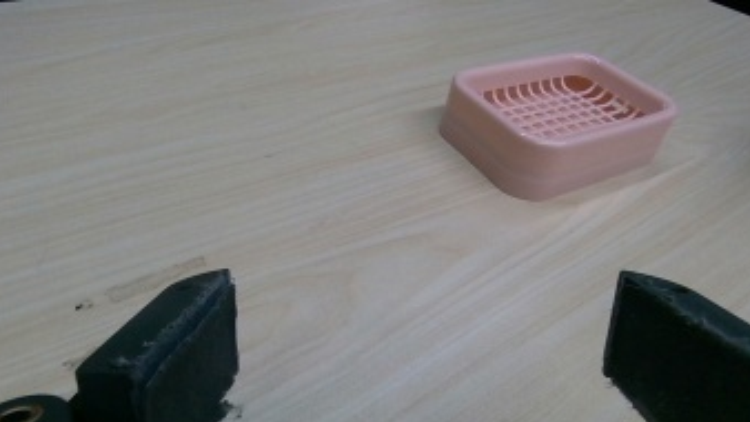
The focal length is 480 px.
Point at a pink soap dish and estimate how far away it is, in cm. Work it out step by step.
Position in the image: (558, 123)
Opposite edges: (451, 143), (672, 106)
Size in pixels = √((672 − 451)² + (143 − 106)²) = 224 px
Actual size ≈ 13.0 cm
Distance from the camera = focal length × actual size / size in pixels = 480 × 13.0 / 224 = 27.9 cm
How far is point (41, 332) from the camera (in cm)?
17.5
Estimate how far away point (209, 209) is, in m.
0.227
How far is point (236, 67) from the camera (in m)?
0.320
